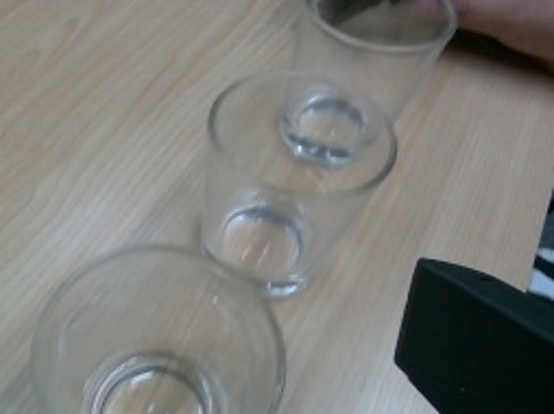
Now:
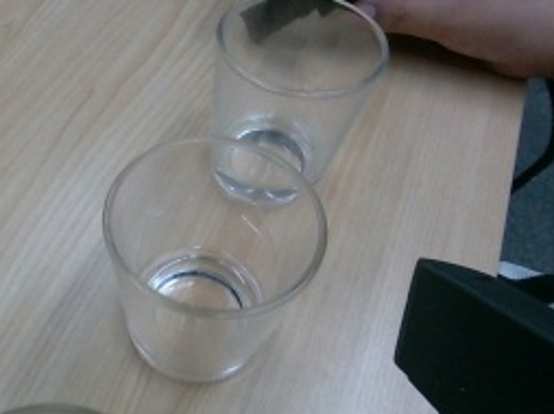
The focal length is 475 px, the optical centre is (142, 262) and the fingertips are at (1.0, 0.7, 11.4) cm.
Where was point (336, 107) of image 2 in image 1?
[405, 69]
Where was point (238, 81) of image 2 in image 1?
[320, 38]
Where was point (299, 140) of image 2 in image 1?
[361, 107]
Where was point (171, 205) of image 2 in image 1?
[244, 157]
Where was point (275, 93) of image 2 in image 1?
[352, 48]
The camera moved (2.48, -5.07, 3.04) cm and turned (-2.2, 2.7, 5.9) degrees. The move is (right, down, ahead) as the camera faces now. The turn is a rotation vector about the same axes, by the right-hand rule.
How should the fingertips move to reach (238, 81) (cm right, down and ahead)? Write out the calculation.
Same point in image 1: (320, 38)
Lens distortion: small
With the camera's turn undone = (320, 38) rotated by (2.2, -2.7, -5.9) degrees = (273, 3)
Shift in y = 3 - 81 = -78 px
Pixels from centre = 3 - 262 = -259 px
Depth = (focal length * move down - pixels from centre * move ahead) / shift = (475 * (-5.07) - (-259) * 3.04) / (-78) = (-2408.25 - (-787.36)) / (-78) = -1620.89 / (-78) = 20.8 cm
Right of the camera = (x - centre x) * depth / focal length = (238 - 142) * 20.8 / 475 = 4.2 cm
Down from the camera = (y - centre y) * depth / focal length = (81 - 262) * 20.8 / 475 = -7.9 cm
From the fingertips = (right, down, depth) - fingertips = (4.2, -7.9, 20.8) - (1.0, 0.7, 11.4) = (3.2, -8.6, 9.4) cm
Would the fingertips close on that exact spot? no
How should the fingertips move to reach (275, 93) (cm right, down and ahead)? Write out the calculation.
Same point in image 1: (352, 48)
Lens distortion: small
With the camera's turn undone = (352, 48) rotated by (2.2, -2.7, -5.9) degrees = (306, 10)
Shift in y = 10 - 93 = -83 px
Pixels from centre = 10 - 262 = -252 px
Depth = (focal length * move down - pixels from centre * move ahead) / shift = (475 * (-5.07) - (-252) * 3.04) / (-83) = (-2408.25 - (-766.08)) / (-83) = -1642.17 / (-83) = 19.8 cm
Right of the camera = (x - centre x) * depth / focal length = (275 - 142) * 19.8 / 475 = 5.5 cm
Down from the camera = (y - centre y) * depth / focal length = (93 - 262) * 19.8 / 475 = -7.0 cm
From the fingertips = (right, down, depth) - fingertips = (5.5, -7.0, 19.8) - (1.0, 0.7, 11.4) = (4.5, -7.7, 8.4) cm
Would the fingertips close on that exact spot? no
